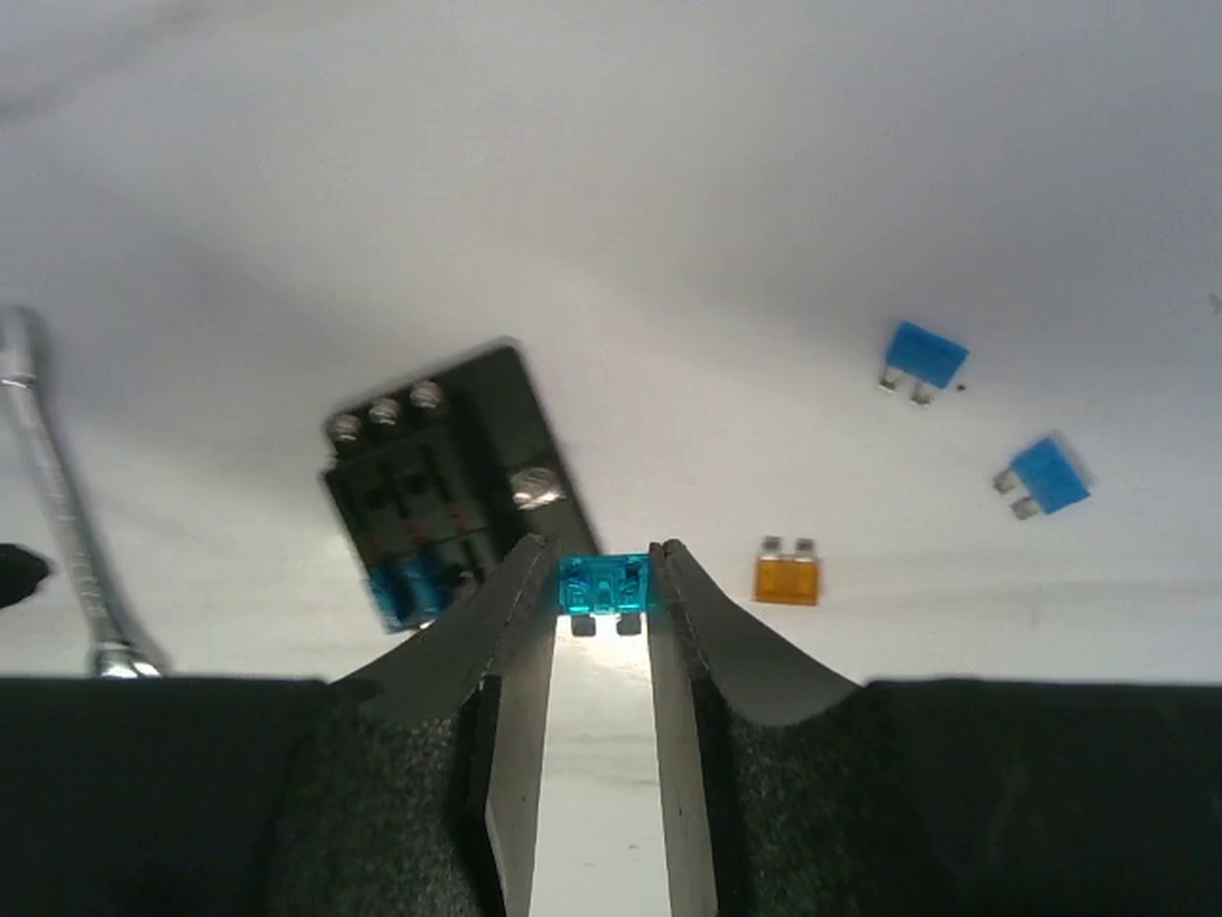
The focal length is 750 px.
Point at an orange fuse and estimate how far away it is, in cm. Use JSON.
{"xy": [789, 572], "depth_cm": 22.3}
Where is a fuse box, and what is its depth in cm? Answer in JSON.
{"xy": [455, 501], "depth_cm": 22.0}
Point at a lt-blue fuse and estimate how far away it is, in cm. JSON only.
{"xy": [604, 585], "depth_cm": 15.0}
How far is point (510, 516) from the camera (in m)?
0.231
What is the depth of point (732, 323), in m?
0.213
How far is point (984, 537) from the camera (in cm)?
21.2
